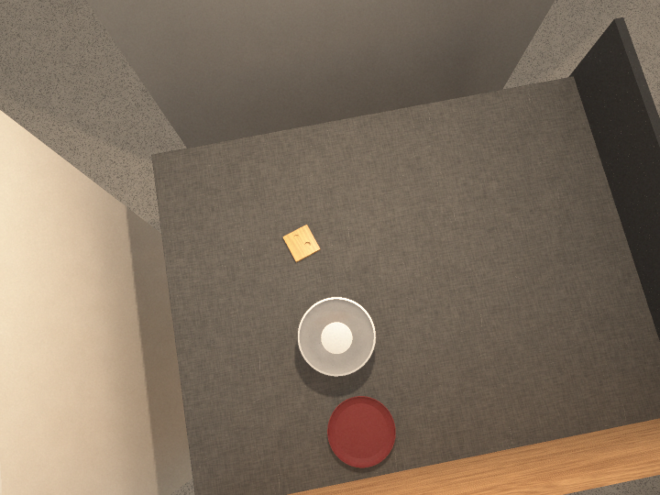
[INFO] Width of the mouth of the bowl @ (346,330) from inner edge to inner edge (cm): 16
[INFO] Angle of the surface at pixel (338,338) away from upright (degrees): 90
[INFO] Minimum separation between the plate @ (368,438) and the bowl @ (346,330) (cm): 6
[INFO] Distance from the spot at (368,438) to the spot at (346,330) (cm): 23
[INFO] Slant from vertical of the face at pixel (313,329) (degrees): 45
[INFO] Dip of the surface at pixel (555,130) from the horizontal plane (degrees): 0
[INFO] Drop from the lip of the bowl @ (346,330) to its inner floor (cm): 7
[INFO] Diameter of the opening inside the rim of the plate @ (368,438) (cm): 14
